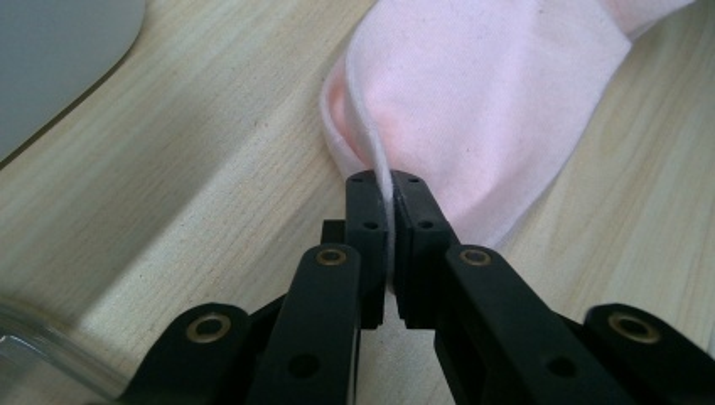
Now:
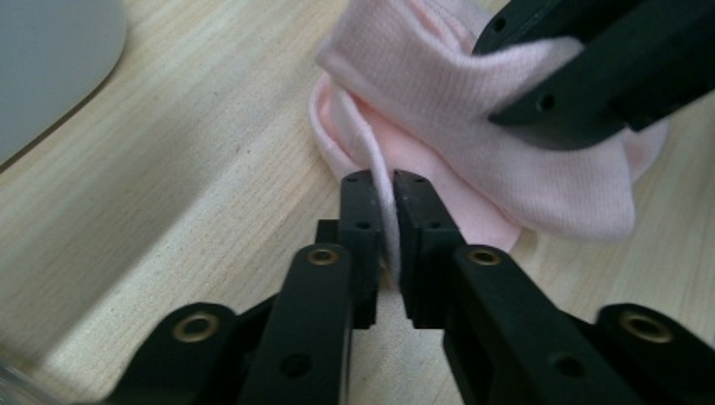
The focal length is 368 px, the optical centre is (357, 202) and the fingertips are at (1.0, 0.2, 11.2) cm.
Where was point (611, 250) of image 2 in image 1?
[620, 220]
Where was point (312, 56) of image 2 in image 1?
[326, 32]
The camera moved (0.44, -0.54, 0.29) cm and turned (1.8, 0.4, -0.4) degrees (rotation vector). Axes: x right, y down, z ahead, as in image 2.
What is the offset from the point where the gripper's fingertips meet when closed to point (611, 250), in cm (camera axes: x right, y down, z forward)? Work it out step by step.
Same point in image 1: (620, 220)
Lens distortion: small
Corrected for the turn = (620, 220) rotated by (-1.8, -0.4, 0.4) degrees = (617, 233)
Shift in y = 233 − 250 = -17 px
Pixels from centre = 233 − 202 = 31 px
Depth = (focal length × move down − pixels from centre × move ahead) / shift = (368 × (-0.54) − 31 × 0.29) / (-17) = (-198.72 − 8.99) / (-17) = -207.71 / (-17) = 12.2 cm
Right of the camera = (x − centre x) × depth / focal length = (611 − 357) × 12.2 / 368 = 8.4 cm
Down from the camera = (y − centre y) × depth / focal length = (250 − 202) × 12.2 / 368 = 1.6 cm
From the fingertips = (right, down, depth) − fingertips = (8.4, 1.6, 12.2) − (1.0, 0.2, 11.2) = (7.4, 1.4, 1.0) cm
Between the fingers? no
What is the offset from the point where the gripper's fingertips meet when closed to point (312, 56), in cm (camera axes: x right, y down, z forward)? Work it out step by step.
Same point in image 1: (326, 32)
Lens distortion: small
Corrected for the turn = (326, 32) rotated by (-1.8, -0.4, 0.4) degrees = (325, 46)
Shift in x = 325 − 312 = 13 px
Pixels from centre = 325 − 357 = -32 px
Depth = (focal length × move right − pixels from centre × move ahead) / shift = (368 × 0.44 − (-32) × 0.29) / 13 = (161.92 − (-9.28)) / 13 = 171.2 / 13 = 13.2 cm
Right of the camera = (x − centre x) × depth / focal length = (312 − 357) × 13.2 / 368 = -1.6 cm
Down from the camera = (y − centre y) × depth / focal length = (56 − 202) × 13.2 / 368 = -5.2 cm
From the fingertips = (right, down, depth) − fingertips = (-1.6, -5.2, 13.2) − (1.0, 0.2, 11.2) = (-2.6, -5.4, 2.0) cm
Between the fingers? no
